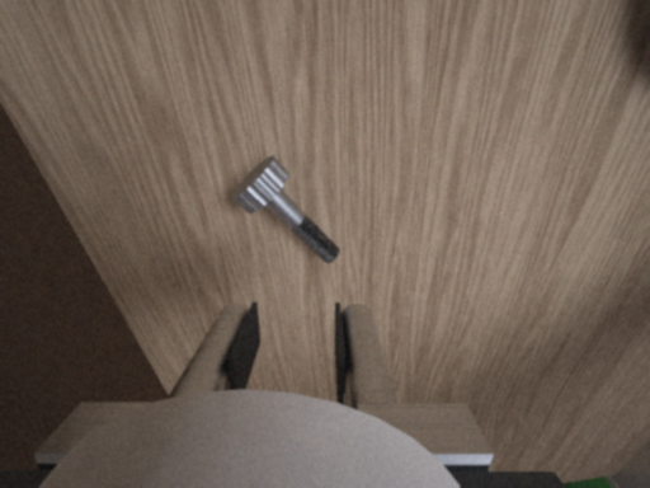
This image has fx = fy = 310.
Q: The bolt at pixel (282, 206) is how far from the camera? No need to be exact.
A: About 20 cm
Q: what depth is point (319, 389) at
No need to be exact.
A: About 35 cm
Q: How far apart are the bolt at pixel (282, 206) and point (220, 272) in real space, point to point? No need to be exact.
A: About 9 cm
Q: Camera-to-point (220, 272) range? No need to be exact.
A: About 25 cm
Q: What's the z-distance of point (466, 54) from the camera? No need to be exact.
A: About 19 cm
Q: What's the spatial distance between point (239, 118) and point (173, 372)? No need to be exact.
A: About 26 cm
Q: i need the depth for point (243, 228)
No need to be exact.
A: About 23 cm
